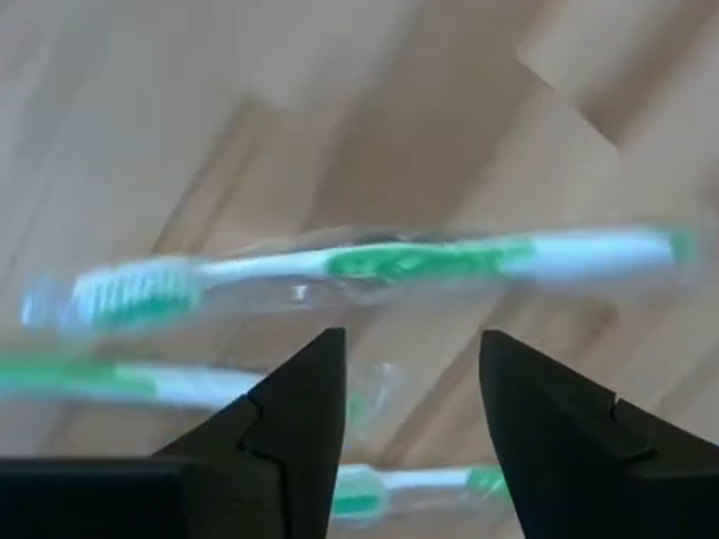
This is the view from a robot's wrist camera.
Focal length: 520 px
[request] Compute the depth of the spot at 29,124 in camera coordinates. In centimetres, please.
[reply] 12.8 cm.
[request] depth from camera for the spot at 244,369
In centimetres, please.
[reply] 16.3 cm.
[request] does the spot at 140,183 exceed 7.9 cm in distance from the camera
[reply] Yes.
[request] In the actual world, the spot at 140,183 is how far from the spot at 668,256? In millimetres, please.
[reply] 170 mm.
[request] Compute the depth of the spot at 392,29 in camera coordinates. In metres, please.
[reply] 0.133 m.
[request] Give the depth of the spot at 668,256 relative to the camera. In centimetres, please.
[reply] 17.5 cm.
